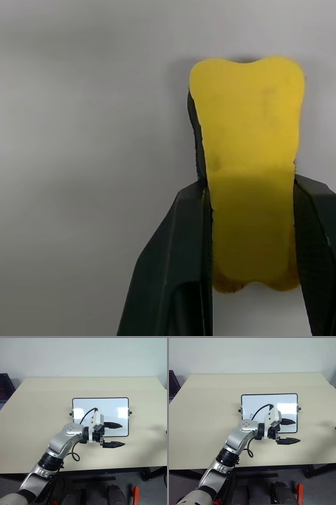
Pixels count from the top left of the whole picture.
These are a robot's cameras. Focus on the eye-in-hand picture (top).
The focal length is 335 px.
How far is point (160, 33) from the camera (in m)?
0.102
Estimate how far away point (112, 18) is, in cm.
10.1
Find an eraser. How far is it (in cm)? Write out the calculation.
Position in the image: (248, 170)
Opposite edges: (246, 62), (246, 285)
Apparent size = 285 - 62 = 223 px
Physical size ≈ 6.0 cm
Distance from the camera = focal length × physical size / apparent size = 335 × 6.0 / 223 = 9.0 cm
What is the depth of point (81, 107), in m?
0.101
